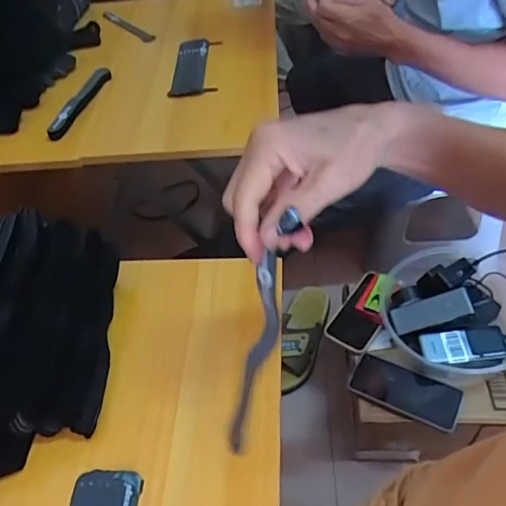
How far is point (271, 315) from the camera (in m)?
0.343
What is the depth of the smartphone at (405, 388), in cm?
77.9
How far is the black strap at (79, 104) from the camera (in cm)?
80.7
